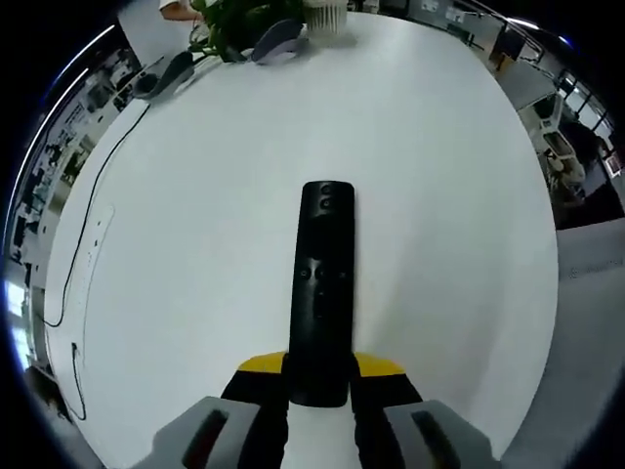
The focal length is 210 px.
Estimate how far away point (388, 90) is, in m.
0.203
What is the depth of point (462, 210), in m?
0.151
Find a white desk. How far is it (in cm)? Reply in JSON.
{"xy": [438, 195], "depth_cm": 15.5}
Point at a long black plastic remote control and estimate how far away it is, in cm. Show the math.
Location: (321, 293)
Edges: (292, 293), (353, 294)
Apparent size = √((353 - 292)² + (294 - 293)²) = 61 px
Actual size ≈ 3.6 cm
Depth = focal length · actual size / apparent size = 210 · 3.6 / 61 = 12.4 cm
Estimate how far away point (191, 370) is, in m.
0.123
